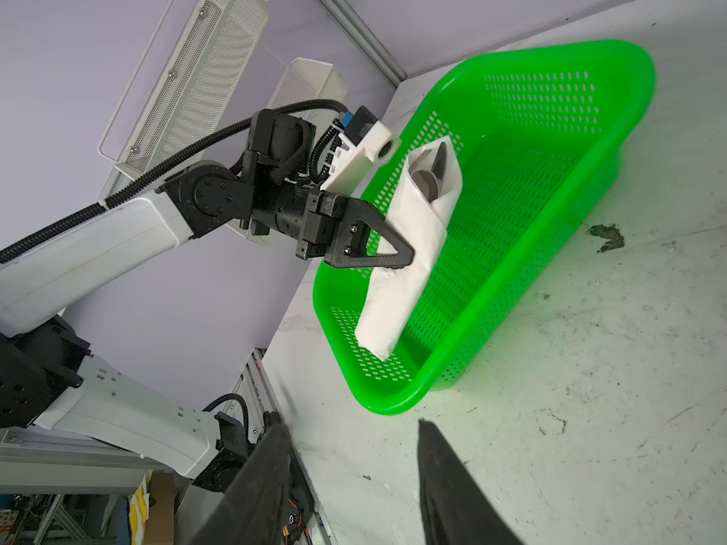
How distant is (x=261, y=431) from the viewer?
59.2cm

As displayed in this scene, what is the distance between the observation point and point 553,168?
1.189 feet

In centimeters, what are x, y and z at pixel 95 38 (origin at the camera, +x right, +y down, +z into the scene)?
(-43.3, -35.4, 46.1)

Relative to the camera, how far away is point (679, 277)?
25.2 cm

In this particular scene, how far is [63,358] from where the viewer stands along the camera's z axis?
0.304 metres

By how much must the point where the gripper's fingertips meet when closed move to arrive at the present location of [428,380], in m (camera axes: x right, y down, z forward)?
(0.060, 0.038, 0.171)

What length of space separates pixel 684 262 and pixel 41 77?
82.7 cm

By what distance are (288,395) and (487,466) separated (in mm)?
388

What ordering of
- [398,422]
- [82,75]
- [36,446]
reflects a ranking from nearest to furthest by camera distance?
1. [398,422]
2. [82,75]
3. [36,446]

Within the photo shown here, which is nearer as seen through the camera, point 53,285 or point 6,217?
point 53,285

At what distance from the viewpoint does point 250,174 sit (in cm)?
31.7

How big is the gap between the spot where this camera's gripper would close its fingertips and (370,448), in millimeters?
352

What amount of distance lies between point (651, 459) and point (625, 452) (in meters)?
0.014

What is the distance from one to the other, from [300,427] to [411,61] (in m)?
0.739

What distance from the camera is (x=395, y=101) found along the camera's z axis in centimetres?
70.5

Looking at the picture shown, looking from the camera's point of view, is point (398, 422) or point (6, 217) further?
point (6, 217)

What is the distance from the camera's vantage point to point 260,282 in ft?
2.413

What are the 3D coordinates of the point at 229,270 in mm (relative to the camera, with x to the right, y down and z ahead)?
(-311, -4, 695)

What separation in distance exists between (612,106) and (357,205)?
0.237 meters

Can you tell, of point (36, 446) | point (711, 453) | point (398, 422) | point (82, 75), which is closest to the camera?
point (711, 453)

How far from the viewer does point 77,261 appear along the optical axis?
271 mm

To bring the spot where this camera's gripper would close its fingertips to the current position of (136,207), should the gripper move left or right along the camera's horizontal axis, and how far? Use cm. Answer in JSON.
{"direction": "left", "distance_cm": 21.0}

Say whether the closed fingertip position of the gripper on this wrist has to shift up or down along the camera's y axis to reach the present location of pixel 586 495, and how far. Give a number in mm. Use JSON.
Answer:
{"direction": "down", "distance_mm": 110}

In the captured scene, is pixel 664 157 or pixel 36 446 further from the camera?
pixel 36 446

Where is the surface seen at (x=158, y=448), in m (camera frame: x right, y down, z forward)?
(-0.254, 0.203, 0.371)

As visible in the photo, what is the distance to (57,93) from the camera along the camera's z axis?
458mm

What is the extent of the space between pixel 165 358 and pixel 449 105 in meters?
0.751
